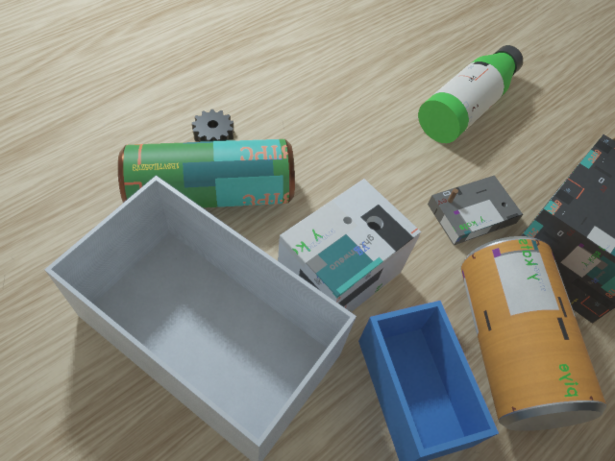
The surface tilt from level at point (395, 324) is 90°.
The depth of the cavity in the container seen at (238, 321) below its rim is 70 millimetres.
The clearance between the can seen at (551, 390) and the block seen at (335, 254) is 40 millimetres.
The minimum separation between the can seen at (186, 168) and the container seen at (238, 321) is 8 millimetres.
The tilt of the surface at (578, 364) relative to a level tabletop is 17°.
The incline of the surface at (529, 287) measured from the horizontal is 11°.
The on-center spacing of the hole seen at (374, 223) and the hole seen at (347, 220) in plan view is 19 millimetres.
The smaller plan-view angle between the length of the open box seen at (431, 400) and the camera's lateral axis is 74°.
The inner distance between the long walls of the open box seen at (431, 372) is 45 millimetres.
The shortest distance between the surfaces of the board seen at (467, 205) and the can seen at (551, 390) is 28 millimetres.
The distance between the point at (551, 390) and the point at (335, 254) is 156 millimetres.
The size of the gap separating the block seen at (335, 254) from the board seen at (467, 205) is 55 millimetres.
